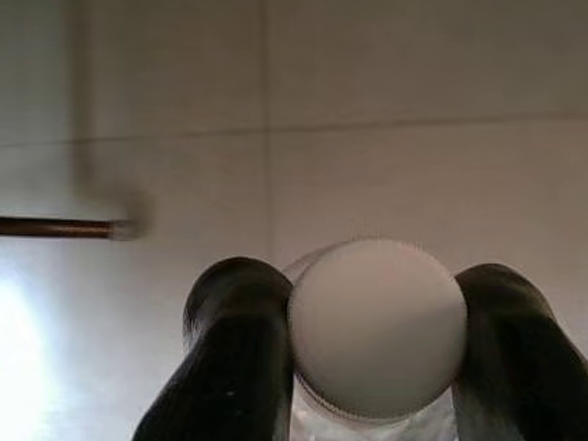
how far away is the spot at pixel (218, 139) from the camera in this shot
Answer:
0.647 metres.
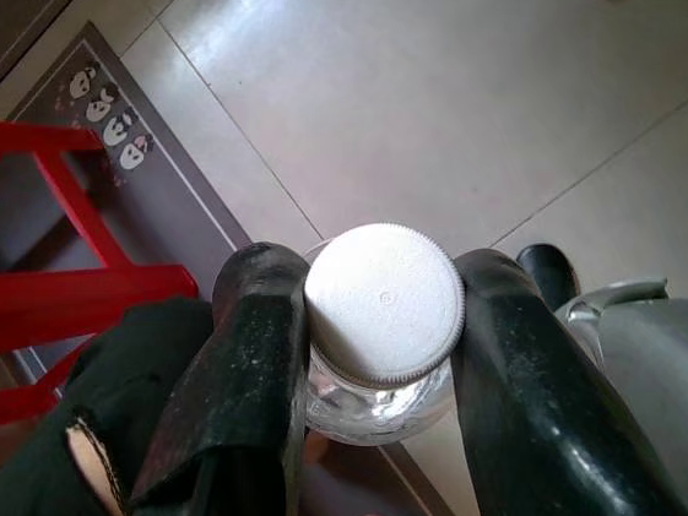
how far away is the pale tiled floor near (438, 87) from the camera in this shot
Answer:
0.650 metres.
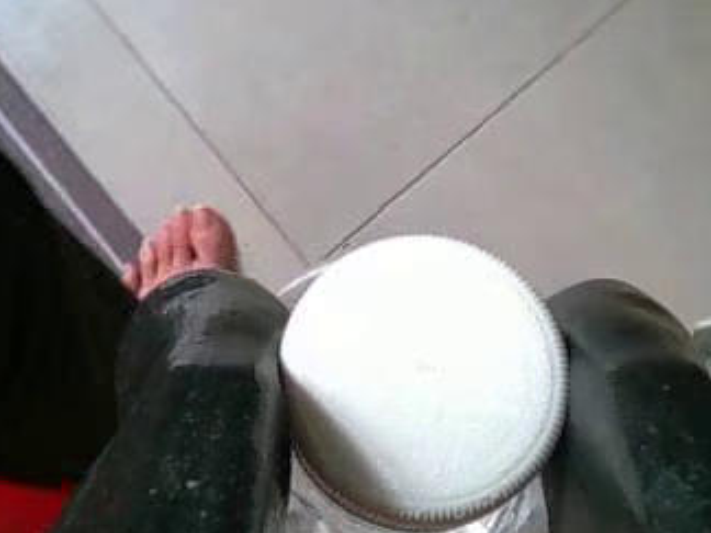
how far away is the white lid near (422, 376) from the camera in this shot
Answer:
0.081 metres.
